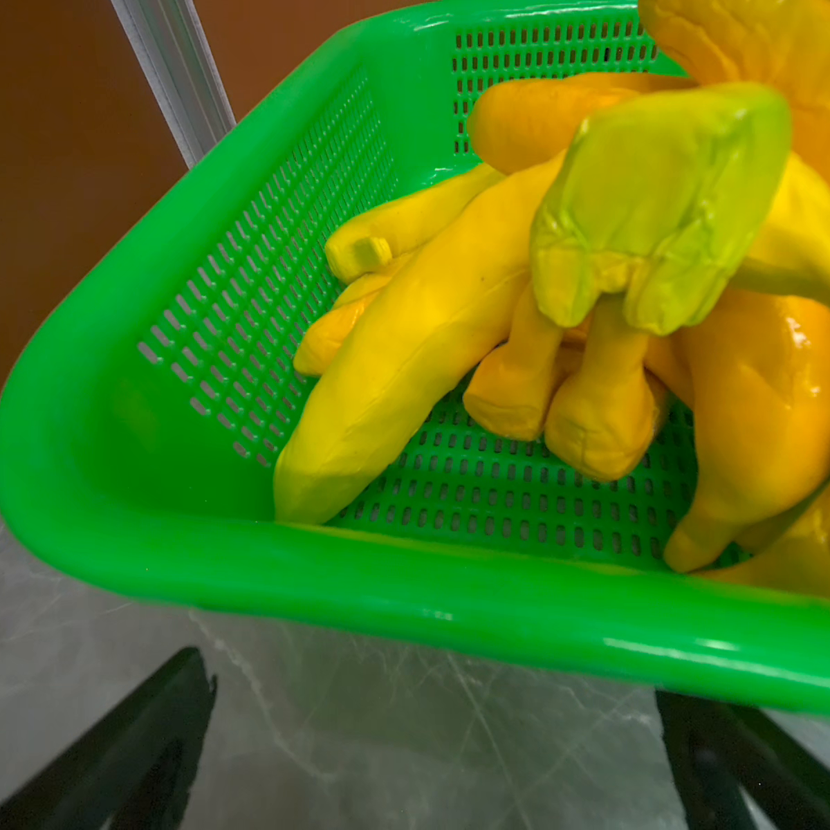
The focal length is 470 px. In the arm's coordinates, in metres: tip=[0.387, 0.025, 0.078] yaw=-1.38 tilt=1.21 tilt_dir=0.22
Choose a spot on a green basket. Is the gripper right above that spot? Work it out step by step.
Green basket: at (503, 612)
Where the gripper would land: (435, 669)
Offset right in the picture ≈ 0.013 m
Offset up in the picture ≈ -0.001 m
Picture right, in the arm's axes = (cos(yaw), sin(yaw)) = (cos(-1.38), sin(-1.38)) = (0.190, -0.982)
Picture up, in the arm's axes = (-sin(yaw), cos(yaw)) = (0.982, 0.190)
Move = offset right × picture right + offset up × picture up = 0.013 × (0.190, -0.982) + (-0.001) × (0.982, 0.190) = (0.001, -0.013) m
Target = tip + move = (0.387, 0.025) + (0.001, -0.013) = (0.388, 0.012) m
Length of the move = √(0.001² + (-0.013)²) = 0.013 m
Lined up (within 0.02 m)? 0.013 < 0.02, so yes
